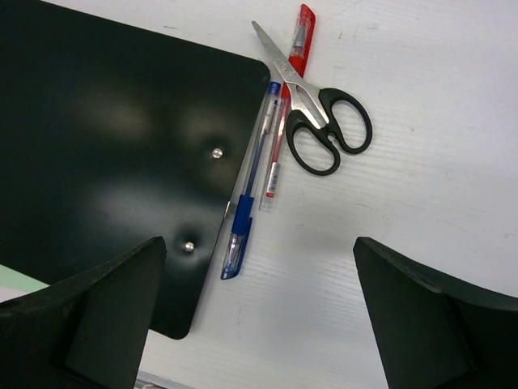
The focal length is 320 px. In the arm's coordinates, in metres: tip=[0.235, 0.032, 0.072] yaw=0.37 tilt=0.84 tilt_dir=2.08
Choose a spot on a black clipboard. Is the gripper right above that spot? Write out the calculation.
Black clipboard: pixel (117, 113)
Spot straight below the gripper: (277, 226)
Error right in the picture ≈ -0.121 m
Error up in the picture ≈ 0.088 m
Picture right, in the arm's axes = (cos(yaw), sin(yaw)) = (cos(0.37), sin(0.37)) = (0.932, 0.362)
Picture up, in the arm's axes = (-sin(yaw), cos(yaw)) = (-0.362, 0.932)
Move = error right × picture right + error up × picture up = -0.121 × (0.932, 0.362) + 0.088 × (-0.362, 0.932) = (-0.145, 0.038) m
Target = tip + move = (0.235, 0.032) + (-0.145, 0.038) = (0.090, 0.070) m
Distance to move = √((-0.145)² + 0.038²) = 0.150 m
Lined up (within 0.02 m)? 0.150 ≥ 0.02, so no
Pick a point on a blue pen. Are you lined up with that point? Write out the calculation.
Blue pen: pixel (241, 224)
Spot straight below the gripper: (277, 226)
Error right in the picture ≈ -0.025 m
Error up in the picture ≈ 0.002 m
Picture right, in the arm's axes = (cos(yaw), sin(yaw)) = (cos(0.37), sin(0.37)) = (0.932, 0.362)
Picture up, in the arm's axes = (-sin(yaw), cos(yaw)) = (-0.362, 0.932)
Move = error right × picture right + error up × picture up = -0.025 × (0.932, 0.362) + 0.002 × (-0.362, 0.932) = (-0.024, -0.007) m
Target = tip + move = (0.235, 0.032) + (-0.024, -0.007) = (0.211, 0.025) m
Distance to move = √((-0.024)² + (-0.007)²) = 0.025 m
Lined up (within 0.02 m)? 0.025 ≥ 0.02, so no
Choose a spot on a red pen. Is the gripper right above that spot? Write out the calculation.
Red pen: pixel (306, 20)
Spot straight below the gripper: (277, 226)
Error right in the picture ≈ 0.023 m
Error up in the picture ≈ 0.145 m
Picture right, in the arm's axes = (cos(yaw), sin(yaw)) = (cos(0.37), sin(0.37)) = (0.932, 0.362)
Picture up, in the arm's axes = (-sin(yaw), cos(yaw)) = (-0.362, 0.932)
Move = error right × picture right + error up × picture up = 0.023 × (0.932, 0.362) + 0.145 × (-0.362, 0.932) = (-0.031, 0.143) m
Target = tip + move = (0.235, 0.032) + (-0.031, 0.143) = (0.204, 0.175) m
Distance to move = √((-0.031)² + 0.143²) = 0.146 m
Lined up (within 0.02 m)? 0.146 ≥ 0.02, so no
